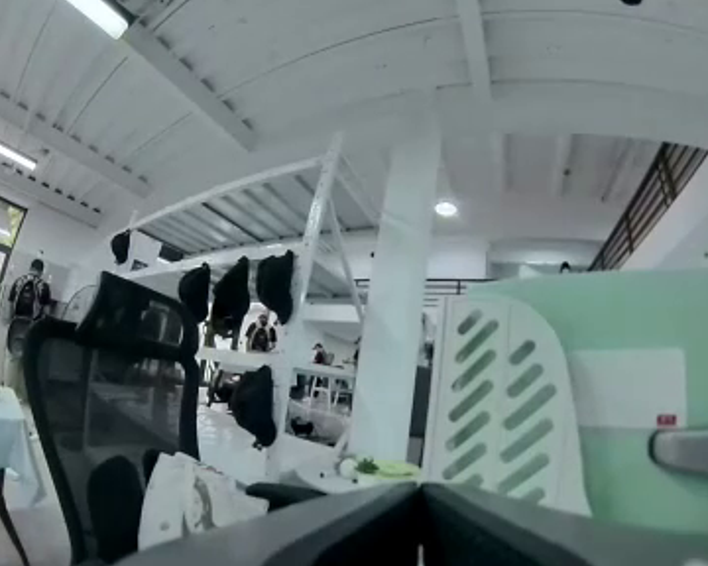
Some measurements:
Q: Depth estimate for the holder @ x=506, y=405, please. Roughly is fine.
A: 0.2 m
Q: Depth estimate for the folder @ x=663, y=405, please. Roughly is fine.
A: 0.1 m
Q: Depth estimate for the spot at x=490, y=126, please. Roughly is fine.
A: 1.7 m
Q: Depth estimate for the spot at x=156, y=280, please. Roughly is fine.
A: 1.8 m
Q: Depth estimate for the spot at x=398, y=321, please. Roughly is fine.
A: 1.3 m
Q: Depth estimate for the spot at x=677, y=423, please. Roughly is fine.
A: 0.1 m
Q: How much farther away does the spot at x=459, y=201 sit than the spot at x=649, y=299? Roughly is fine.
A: 7.5 m
